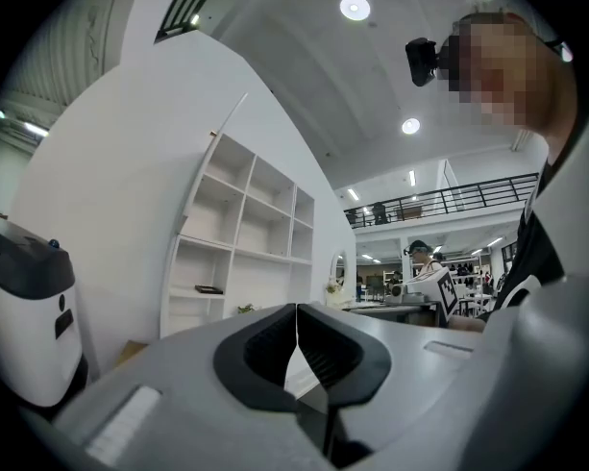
(1) Along the viewing direction, how far away is pixel (360, 122)?
Solution: Looking through the camera, pixel (360, 122) is about 379 cm away.
(2) what depth is pixel (351, 243) at
Solution: From the viewpoint of this photo, pixel (351, 243) is 269 cm away.
(3) Tell me: pixel (380, 212) or pixel (216, 219), which is nearer the camera?
Solution: When pixel (380, 212) and pixel (216, 219) are compared by distance to the camera, the closer is pixel (216, 219).
